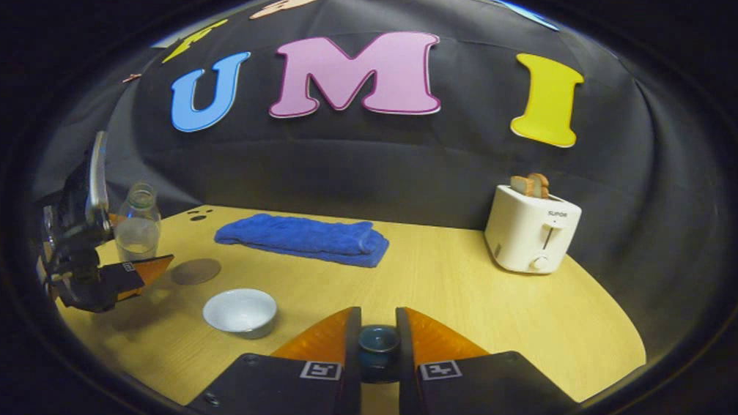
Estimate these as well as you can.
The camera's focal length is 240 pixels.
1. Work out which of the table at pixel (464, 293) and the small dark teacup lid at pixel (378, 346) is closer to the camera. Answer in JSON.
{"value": "small dark teacup lid"}
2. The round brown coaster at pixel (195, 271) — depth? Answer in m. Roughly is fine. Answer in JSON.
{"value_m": 0.32}
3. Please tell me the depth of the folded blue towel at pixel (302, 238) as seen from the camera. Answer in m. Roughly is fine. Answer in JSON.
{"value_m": 0.43}
